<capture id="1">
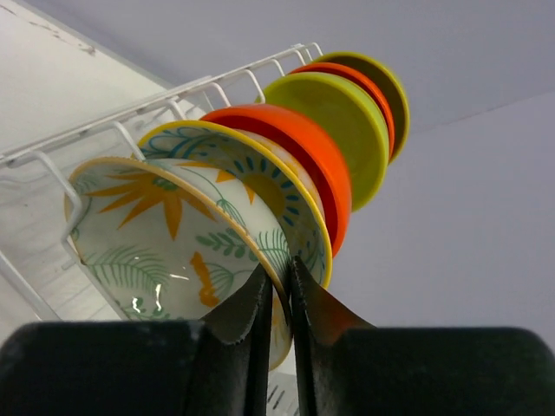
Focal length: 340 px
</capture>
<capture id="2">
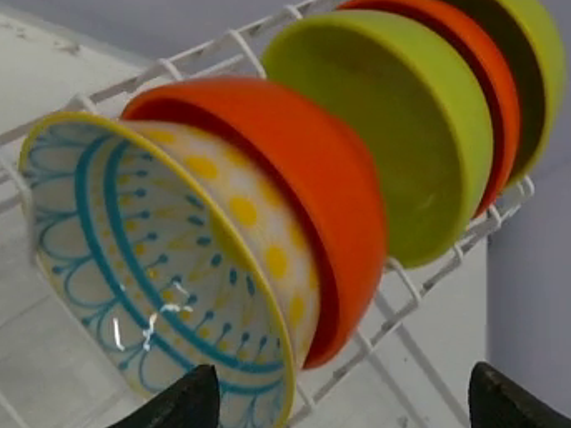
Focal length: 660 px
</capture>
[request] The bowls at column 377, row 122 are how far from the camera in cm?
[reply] Around 28 cm.
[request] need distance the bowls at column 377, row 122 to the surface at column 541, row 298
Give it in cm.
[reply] Around 47 cm.
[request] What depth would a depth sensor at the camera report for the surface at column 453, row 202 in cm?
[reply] Around 25 cm.
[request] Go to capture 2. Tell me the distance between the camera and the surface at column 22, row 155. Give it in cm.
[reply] Around 22 cm.
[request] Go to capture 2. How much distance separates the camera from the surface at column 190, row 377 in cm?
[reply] Around 13 cm.
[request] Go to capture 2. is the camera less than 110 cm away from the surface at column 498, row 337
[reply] Yes.
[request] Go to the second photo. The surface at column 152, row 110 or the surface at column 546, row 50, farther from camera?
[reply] The surface at column 546, row 50.
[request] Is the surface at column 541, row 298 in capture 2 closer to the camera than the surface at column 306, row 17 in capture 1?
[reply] No.
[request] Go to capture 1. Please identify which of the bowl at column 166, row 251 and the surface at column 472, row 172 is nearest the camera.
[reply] The bowl at column 166, row 251.
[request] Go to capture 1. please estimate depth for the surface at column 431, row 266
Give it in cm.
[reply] Around 57 cm.
